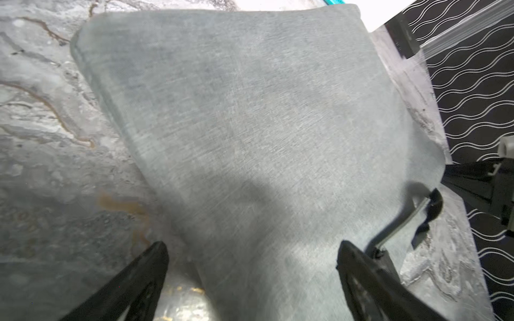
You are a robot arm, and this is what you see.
Prompt: how far do my fingers have to go to hit the grey fabric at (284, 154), each way
Answer in a sentence.
Response: It's 0.024 m right, 0.025 m up and 0.064 m forward.

